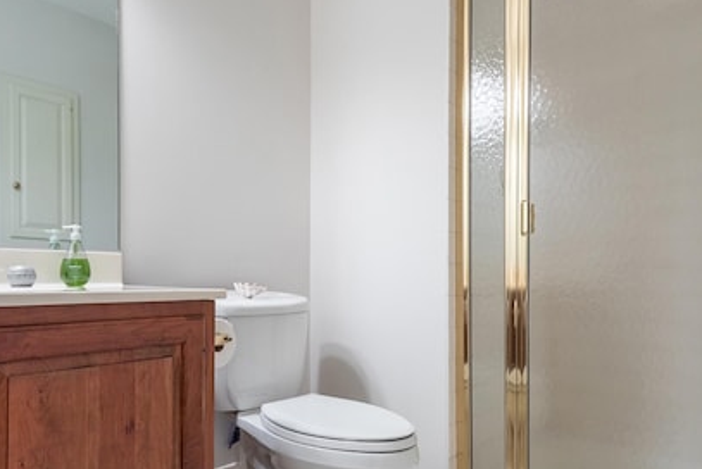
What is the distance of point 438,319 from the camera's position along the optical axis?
181cm

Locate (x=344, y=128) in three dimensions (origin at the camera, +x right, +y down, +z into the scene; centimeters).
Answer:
(-4, -43, 214)

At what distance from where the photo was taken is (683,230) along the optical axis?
1.56m

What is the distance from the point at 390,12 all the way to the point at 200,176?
0.95m

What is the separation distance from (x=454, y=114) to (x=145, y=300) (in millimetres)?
1267

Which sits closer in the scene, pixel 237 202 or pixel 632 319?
pixel 632 319

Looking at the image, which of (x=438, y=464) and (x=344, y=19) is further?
(x=344, y=19)

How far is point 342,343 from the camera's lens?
6.80 feet

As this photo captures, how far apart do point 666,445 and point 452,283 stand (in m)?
0.73

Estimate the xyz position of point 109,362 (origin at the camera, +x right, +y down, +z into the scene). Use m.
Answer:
(-0.48, 0.25, 0.95)

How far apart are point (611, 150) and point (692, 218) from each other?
28 centimetres

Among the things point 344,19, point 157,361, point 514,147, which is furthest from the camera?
point 344,19

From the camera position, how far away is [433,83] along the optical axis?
1.90m

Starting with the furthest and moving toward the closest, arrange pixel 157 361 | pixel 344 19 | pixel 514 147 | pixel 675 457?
pixel 344 19 > pixel 514 147 > pixel 675 457 > pixel 157 361

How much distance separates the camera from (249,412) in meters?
1.52

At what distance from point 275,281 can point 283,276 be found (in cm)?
5

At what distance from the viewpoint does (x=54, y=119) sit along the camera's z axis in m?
1.42

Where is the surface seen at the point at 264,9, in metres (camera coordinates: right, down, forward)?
(-0.35, -0.89, 2.07)

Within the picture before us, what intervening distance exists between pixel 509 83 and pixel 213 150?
1.04 metres

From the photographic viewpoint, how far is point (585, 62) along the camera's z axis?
1.73 metres

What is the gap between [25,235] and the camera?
132 cm

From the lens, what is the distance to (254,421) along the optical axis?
1.45 metres
